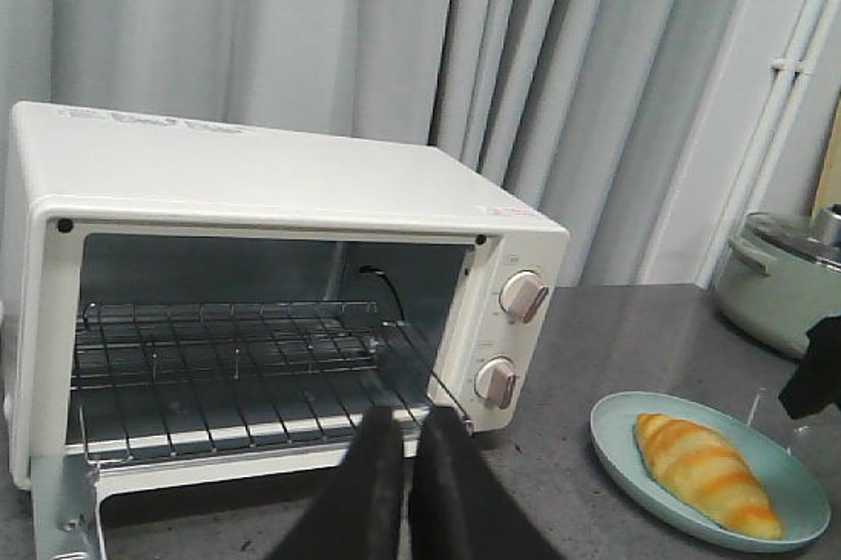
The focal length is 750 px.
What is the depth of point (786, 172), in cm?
114.3
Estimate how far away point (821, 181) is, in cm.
115.3
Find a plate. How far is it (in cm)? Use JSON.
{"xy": [800, 502], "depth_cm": 64.9}
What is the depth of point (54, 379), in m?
0.42
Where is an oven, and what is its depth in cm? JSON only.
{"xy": [220, 290], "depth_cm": 65.5}
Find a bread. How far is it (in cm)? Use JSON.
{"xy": [691, 459], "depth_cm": 61.5}
